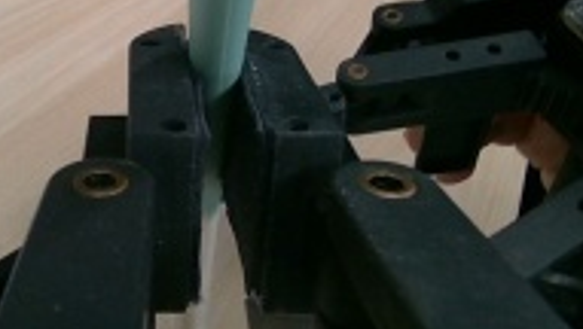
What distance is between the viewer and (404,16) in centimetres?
18.4

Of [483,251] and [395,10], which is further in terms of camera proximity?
[395,10]

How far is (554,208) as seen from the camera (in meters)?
0.146

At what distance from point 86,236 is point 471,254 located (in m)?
0.038

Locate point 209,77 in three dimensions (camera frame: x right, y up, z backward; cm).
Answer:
(-1.2, 1.3, -9.7)

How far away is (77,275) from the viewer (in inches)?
2.39

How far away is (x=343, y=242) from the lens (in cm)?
7.7

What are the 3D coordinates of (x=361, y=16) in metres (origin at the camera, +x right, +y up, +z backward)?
(0.039, 0.085, -0.388)

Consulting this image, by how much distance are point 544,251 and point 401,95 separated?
5.5cm

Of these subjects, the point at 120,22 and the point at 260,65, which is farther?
the point at 120,22

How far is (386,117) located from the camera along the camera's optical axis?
0.597 feet

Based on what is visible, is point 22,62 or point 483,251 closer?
point 483,251

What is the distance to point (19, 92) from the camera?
0.212m

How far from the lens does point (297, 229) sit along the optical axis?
0.288 ft

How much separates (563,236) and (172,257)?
8.7cm

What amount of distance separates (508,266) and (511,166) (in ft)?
1.113

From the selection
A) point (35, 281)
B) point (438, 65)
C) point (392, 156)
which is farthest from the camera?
point (392, 156)

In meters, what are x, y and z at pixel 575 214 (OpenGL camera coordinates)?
(0.055, -0.009, -0.146)

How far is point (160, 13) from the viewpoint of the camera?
28.0 centimetres

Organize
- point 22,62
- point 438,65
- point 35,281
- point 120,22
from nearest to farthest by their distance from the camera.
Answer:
point 35,281 < point 438,65 < point 22,62 < point 120,22

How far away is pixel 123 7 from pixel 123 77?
0.039 m

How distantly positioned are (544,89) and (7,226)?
150mm

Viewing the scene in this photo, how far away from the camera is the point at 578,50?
0.172 meters
